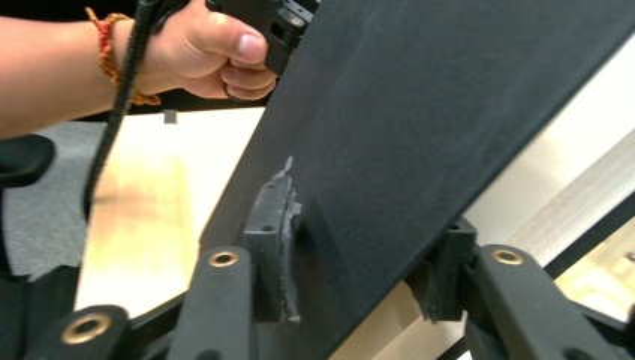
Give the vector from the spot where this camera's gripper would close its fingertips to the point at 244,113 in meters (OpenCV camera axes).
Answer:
(-0.132, -0.121, 0.447)

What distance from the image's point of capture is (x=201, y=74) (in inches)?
9.63

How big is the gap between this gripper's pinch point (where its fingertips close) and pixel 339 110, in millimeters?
32

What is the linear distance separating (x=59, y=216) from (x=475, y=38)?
146.1cm

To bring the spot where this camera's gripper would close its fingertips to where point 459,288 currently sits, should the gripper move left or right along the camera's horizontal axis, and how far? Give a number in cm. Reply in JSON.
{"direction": "right", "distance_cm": 2.3}

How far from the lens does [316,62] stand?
128mm

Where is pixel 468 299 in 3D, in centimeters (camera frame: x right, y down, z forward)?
(3.3, 2.6, 7.0)

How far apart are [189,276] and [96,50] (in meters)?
0.204

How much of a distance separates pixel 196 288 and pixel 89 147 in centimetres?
178.2

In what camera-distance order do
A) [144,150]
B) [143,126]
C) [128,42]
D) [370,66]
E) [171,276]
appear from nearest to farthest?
[370,66] → [128,42] → [171,276] → [144,150] → [143,126]

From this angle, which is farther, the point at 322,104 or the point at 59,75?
the point at 59,75

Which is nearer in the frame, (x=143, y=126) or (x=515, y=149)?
(x=515, y=149)

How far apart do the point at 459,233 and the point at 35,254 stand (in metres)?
1.356

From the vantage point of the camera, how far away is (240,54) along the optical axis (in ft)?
0.671

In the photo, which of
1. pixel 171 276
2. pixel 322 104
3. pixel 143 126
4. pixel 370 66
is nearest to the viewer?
pixel 370 66

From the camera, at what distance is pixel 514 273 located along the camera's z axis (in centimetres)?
6.4

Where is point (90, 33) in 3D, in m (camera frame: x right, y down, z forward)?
(-0.180, -0.116, 0.256)

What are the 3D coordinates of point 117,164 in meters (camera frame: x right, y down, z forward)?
(-0.252, -0.020, 0.409)

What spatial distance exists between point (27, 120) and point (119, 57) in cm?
10.4

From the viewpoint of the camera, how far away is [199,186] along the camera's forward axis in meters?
0.395

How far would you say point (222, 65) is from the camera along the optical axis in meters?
0.240

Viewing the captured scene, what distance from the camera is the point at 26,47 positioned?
0.818 ft

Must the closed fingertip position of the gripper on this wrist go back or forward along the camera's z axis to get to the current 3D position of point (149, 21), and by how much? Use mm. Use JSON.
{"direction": "forward", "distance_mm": 126}

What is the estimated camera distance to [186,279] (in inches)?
11.57

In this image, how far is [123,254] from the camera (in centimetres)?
30.6

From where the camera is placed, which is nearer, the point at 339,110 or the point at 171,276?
the point at 339,110

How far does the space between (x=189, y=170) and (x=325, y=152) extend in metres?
0.362
